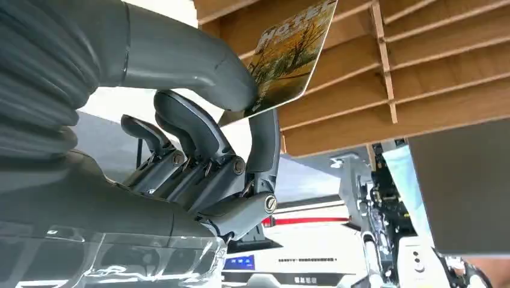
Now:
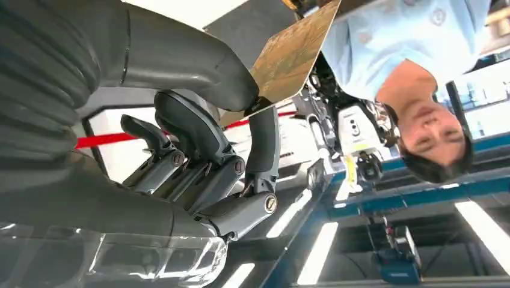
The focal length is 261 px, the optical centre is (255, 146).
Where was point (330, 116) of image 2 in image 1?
[389, 241]
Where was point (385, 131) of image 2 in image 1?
[457, 276]
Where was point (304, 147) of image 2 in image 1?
[350, 258]
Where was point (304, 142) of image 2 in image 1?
[350, 252]
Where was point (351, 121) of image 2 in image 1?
[414, 253]
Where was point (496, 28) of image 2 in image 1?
out of view
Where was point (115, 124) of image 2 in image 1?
hidden
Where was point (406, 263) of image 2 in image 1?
out of view
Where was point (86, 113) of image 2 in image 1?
hidden
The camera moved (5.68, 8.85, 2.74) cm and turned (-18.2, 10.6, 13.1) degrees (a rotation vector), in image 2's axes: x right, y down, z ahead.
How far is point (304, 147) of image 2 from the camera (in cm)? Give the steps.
Same point in image 1: (350, 258)
Lens distortion: small
Without the rotation = (350, 258) rotated by (18.2, -10.6, -13.1) degrees = (305, 150)
Shift in y = 150 − 147 = 3 px, too small to triangulate
Depth ≈ 805.8 cm
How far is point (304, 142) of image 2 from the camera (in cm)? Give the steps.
Same point in image 1: (350, 252)
Lens distortion: small
Without the rotation = (350, 252) rotated by (18.2, -10.6, -13.1) degrees = (304, 145)
Shift in y = 145 − 142 = 3 px, too small to triangulate
Depth ≈ 804.8 cm
